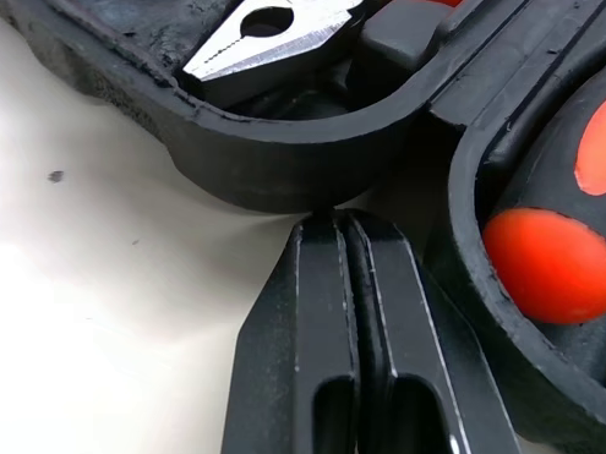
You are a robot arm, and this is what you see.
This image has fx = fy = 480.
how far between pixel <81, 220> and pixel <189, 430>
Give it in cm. ~4.8 cm
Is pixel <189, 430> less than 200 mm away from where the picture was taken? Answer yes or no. yes
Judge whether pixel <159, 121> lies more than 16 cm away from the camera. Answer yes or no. no
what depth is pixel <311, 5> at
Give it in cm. ~9.7 cm
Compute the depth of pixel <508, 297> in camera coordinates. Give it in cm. ~6.3 cm
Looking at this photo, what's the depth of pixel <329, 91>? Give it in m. ~0.099 m
